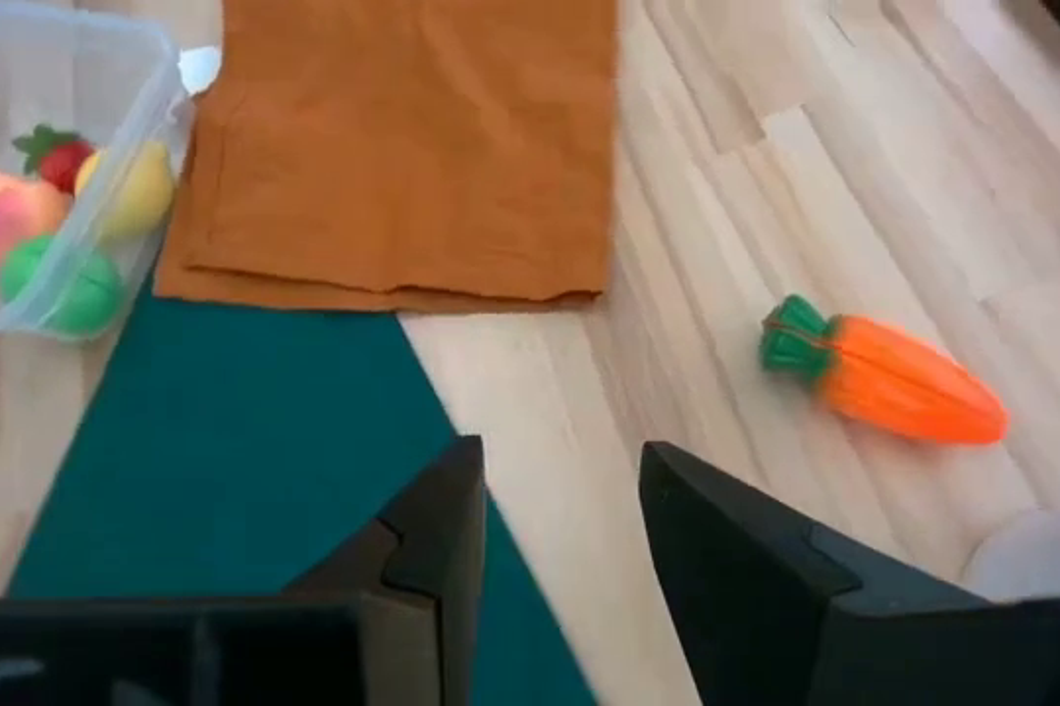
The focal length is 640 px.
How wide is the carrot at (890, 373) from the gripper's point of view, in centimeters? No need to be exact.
Close to 4 cm.
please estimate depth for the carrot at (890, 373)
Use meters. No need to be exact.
Close to 0.24 m.
